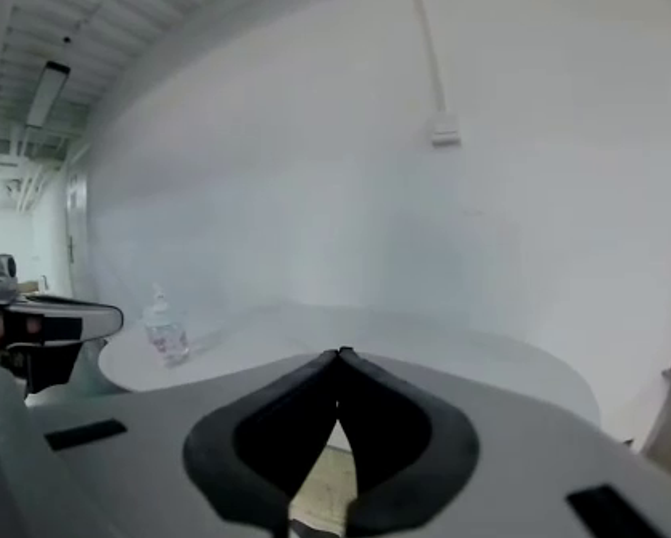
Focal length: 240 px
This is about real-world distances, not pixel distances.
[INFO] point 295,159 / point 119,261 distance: 1753 millimeters
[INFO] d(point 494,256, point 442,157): 347 millimeters
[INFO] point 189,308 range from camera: 1236 millimeters
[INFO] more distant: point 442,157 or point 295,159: point 295,159
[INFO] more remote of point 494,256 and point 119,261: point 119,261
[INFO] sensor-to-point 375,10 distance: 607 millimeters
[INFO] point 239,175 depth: 958 millimeters
